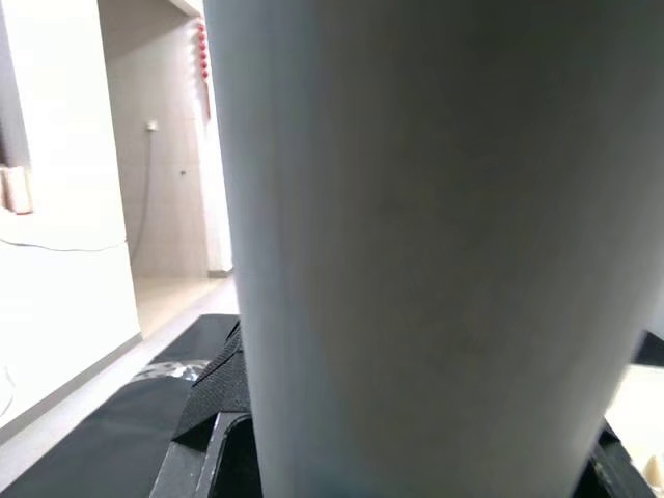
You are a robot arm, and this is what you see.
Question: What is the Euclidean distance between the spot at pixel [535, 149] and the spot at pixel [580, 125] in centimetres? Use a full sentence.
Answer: As the crow flies, the spot at pixel [535, 149] to the spot at pixel [580, 125] is 0.5 cm.

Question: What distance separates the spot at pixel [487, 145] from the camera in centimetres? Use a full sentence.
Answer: In this image, the depth of the spot at pixel [487, 145] is roughly 4.2 cm.

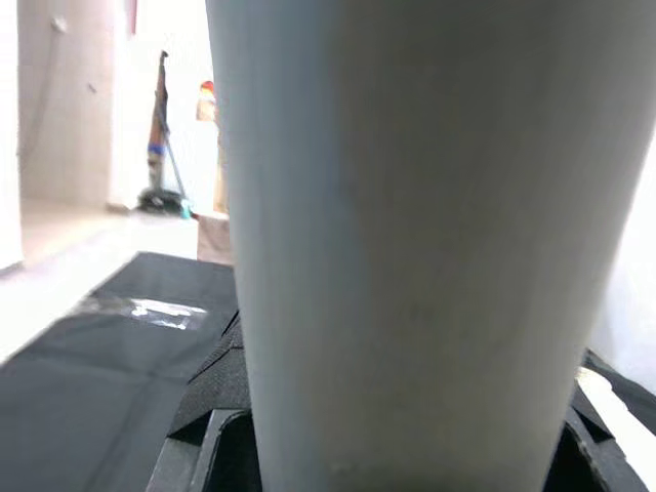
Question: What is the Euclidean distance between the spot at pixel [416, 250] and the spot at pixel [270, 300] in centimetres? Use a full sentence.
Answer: As the crow flies, the spot at pixel [416, 250] to the spot at pixel [270, 300] is 2.0 cm.

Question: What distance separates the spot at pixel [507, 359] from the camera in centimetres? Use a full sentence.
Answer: In this image, the depth of the spot at pixel [507, 359] is roughly 5.1 cm.

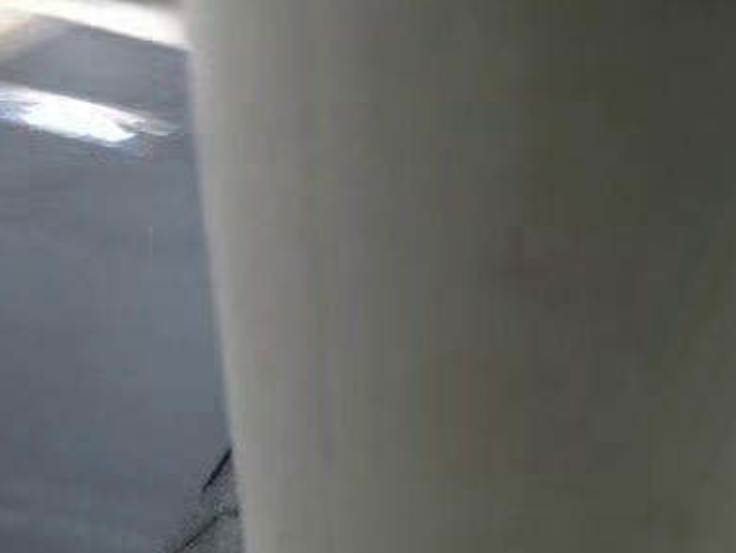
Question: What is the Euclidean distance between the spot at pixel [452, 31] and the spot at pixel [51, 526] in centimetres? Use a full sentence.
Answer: As the crow flies, the spot at pixel [452, 31] to the spot at pixel [51, 526] is 24.0 cm.

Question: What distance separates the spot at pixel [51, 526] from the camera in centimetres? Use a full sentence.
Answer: In this image, the depth of the spot at pixel [51, 526] is roughly 24.0 cm.

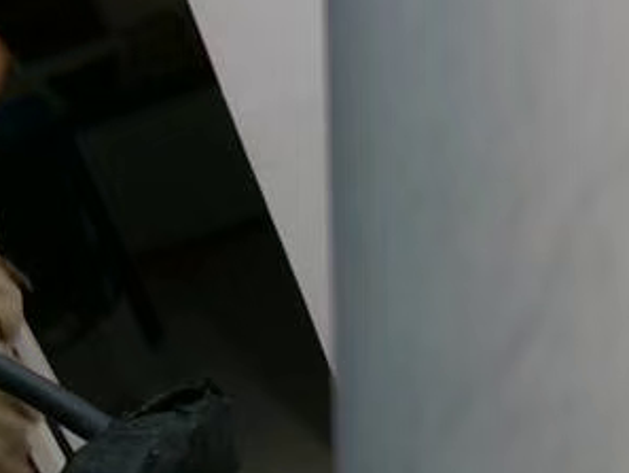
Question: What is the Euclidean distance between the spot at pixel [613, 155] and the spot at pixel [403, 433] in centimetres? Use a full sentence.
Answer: As the crow flies, the spot at pixel [613, 155] to the spot at pixel [403, 433] is 2.8 cm.

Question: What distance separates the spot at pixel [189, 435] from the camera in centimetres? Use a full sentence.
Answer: In this image, the depth of the spot at pixel [189, 435] is roughly 8.5 cm.

